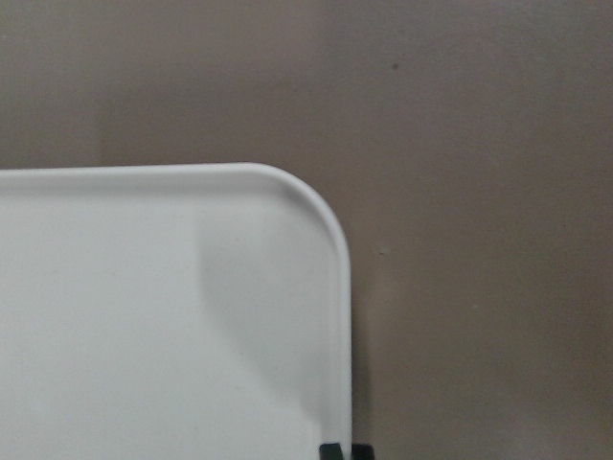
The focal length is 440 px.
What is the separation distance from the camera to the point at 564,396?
0.21 metres

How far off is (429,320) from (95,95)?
0.25 metres

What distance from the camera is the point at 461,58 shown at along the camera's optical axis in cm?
20.7

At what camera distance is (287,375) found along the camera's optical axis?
0.21 meters

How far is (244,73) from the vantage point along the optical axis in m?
0.25

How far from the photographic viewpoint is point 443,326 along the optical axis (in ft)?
0.74

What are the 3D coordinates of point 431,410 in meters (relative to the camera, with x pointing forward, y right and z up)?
(0.231, 0.065, -0.095)

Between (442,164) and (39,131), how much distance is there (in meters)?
0.27

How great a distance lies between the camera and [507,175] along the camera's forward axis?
20.6 centimetres

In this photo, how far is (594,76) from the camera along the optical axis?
0.623 feet

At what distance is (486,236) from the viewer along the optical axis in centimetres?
21.3

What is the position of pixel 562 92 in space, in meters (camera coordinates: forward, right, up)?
(0.195, 0.112, 0.060)

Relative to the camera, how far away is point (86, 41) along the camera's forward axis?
0.28 metres

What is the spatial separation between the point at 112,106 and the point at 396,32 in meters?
0.18

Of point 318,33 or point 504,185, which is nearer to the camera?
point 504,185

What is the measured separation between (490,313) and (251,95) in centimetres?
17.0

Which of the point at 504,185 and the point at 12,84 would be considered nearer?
the point at 504,185

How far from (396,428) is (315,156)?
0.15 metres

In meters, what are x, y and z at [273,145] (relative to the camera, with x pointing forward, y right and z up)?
(0.246, -0.019, 0.046)

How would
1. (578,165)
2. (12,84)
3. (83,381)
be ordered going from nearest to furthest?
(578,165) < (83,381) < (12,84)

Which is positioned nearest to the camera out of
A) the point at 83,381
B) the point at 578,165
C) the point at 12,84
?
the point at 578,165

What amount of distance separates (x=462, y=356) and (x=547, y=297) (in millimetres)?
50

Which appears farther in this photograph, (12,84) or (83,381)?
(12,84)
